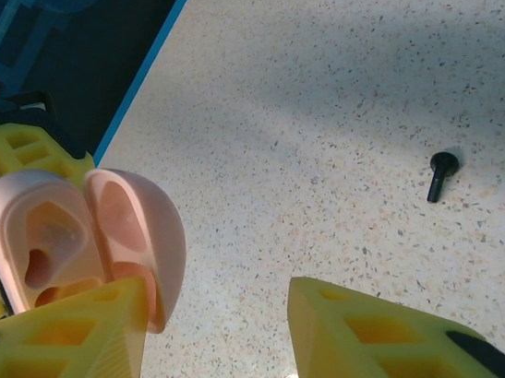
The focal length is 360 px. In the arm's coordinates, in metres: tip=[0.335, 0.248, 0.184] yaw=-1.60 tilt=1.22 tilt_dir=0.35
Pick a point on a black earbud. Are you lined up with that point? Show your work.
Black earbud: pixel (441, 173)
Going straight down, the gripper lands at: (217, 294)
Offset right in the image: about 0.032 m
Offset up in the image: about 0.092 m
Image right, in the arm's axes = (cos(yaw), sin(yaw)) = (cos(-1.60), sin(-1.60)) = (-0.029, -1.000)
Image up, in the arm's axes = (-sin(yaw), cos(yaw)) = (1.000, -0.029)
Move = offset right * image right + offset up * image up = 0.032 * (-0.029, -1.000) + 0.092 * (1.000, -0.029) = (0.091, -0.035) m
Goal = tip + move = (0.335, 0.248) + (0.091, -0.035) = (0.426, 0.213) m
Length of the move = sqrt(0.091^2 + (-0.035)^2) = 0.097 m
Lined up (within 0.02 m)? 0.097 >= 0.02, so no
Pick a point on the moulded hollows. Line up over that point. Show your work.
Moulded hollows: pixel (40, 253)
Going straight down, the gripper lands at: (217, 294)
Offset right in the image: about -0.021 m
Offset up in the image: about 0.006 m
Image right, in the arm's axes = (cos(yaw), sin(yaw)) = (cos(-1.60), sin(-1.60)) = (-0.029, -1.000)
Image up, in the arm's axes = (-sin(yaw), cos(yaw)) = (1.000, -0.029)
Move = offset right * image right + offset up * image up = -0.021 * (-0.029, -1.000) + 0.006 * (1.000, -0.029) = (0.007, 0.021) m
Goal = tip + move = (0.335, 0.248) + (0.007, 0.021) = (0.342, 0.269) m
Length of the move = sqrt(0.007^2 + 0.021^2) = 0.022 m
Lined up already (within 0.02 m)? 0.022 >= 0.02, so no
